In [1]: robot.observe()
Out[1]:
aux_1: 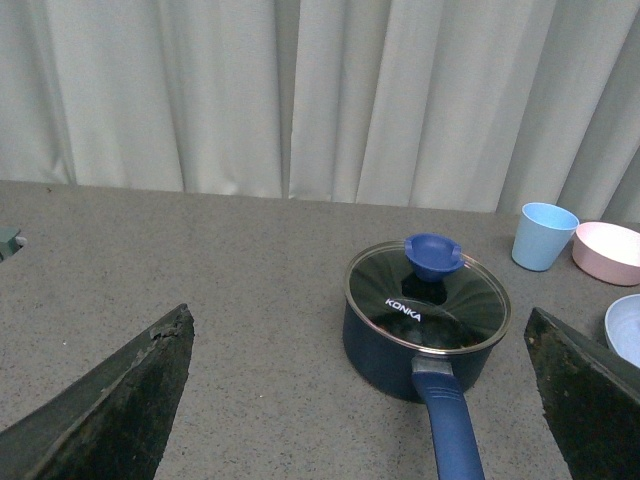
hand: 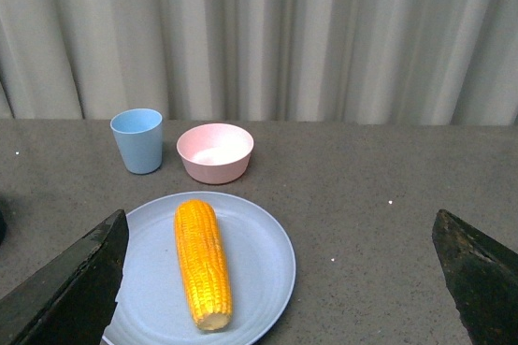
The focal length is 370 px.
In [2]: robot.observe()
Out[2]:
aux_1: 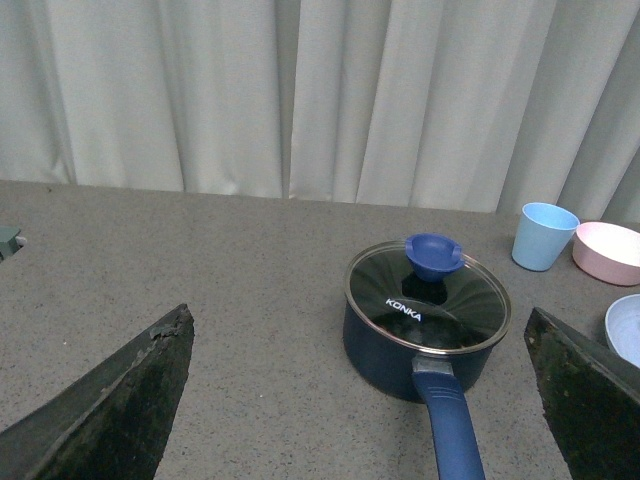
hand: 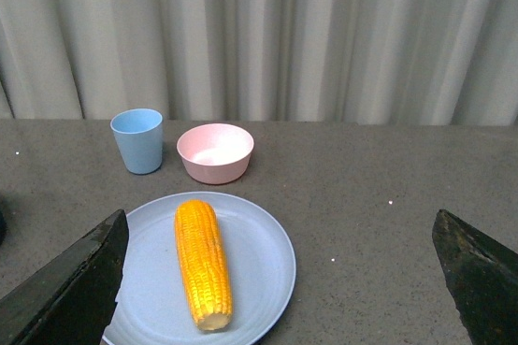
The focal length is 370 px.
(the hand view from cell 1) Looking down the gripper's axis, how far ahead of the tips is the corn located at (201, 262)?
~18.6 cm
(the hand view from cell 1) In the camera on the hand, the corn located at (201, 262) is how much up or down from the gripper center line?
23.1 cm down
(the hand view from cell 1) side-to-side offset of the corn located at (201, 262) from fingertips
5.1 cm to the left
